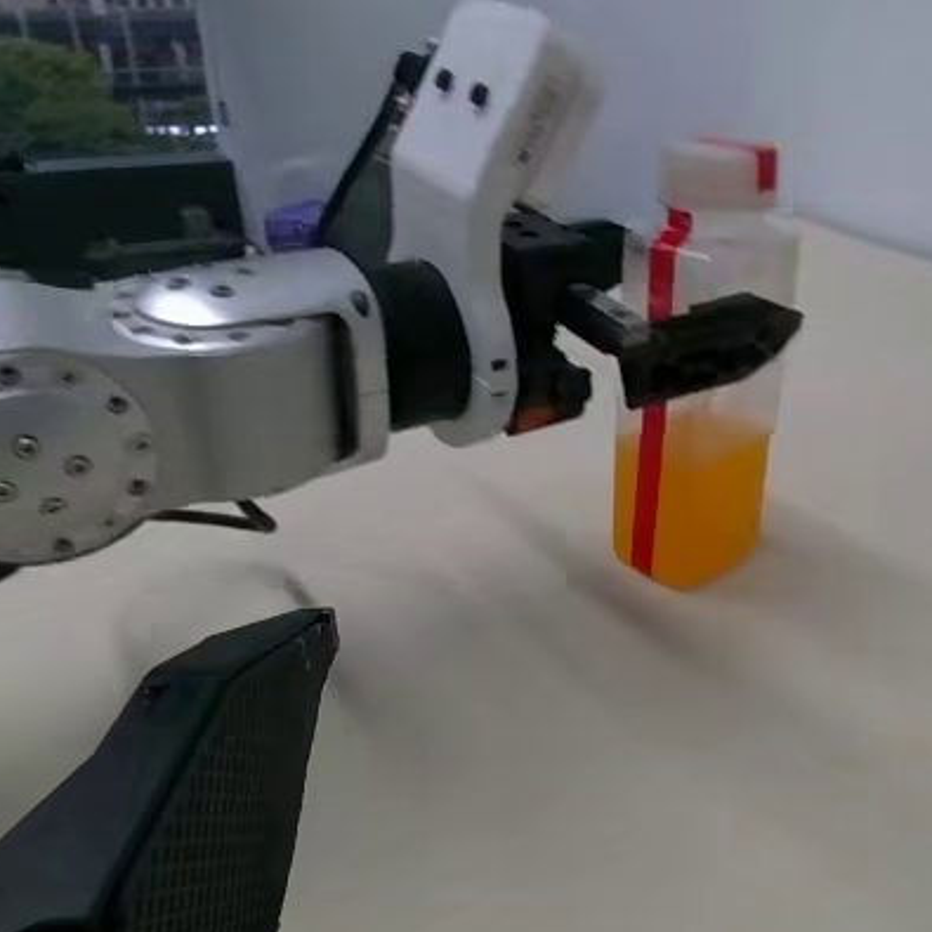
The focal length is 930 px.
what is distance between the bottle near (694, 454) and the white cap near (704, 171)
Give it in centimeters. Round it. Roughly 10 centimeters in a straight line.
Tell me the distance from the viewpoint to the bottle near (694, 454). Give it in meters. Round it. Maybe 0.34 meters.
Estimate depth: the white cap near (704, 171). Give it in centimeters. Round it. Its depth is about 30 centimeters.
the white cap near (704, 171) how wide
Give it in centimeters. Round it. Looks like 2 centimeters.
